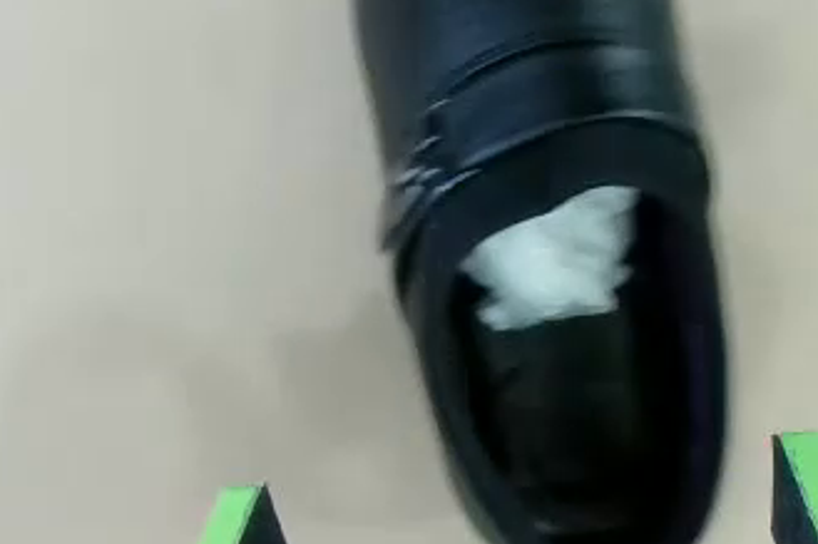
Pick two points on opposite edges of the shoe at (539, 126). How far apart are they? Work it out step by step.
True size ≈ 7.8 cm
Endpoints: (382, 146), (691, 108)
Size in the image = √((691 - 382)² + (146 - 108)²) = 311 px
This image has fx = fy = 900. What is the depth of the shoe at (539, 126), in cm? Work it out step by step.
Distance from the camera = focal length · true size / size in the image = 900 · 7.8 / 311 = 22.6 cm
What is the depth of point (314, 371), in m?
0.285
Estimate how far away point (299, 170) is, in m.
0.275
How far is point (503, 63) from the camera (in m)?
0.204
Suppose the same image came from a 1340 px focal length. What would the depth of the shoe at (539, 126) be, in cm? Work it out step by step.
Distance from the camera = focal length · true size / size in the image = 1340 · 7.8 / 311 = 33.6 cm
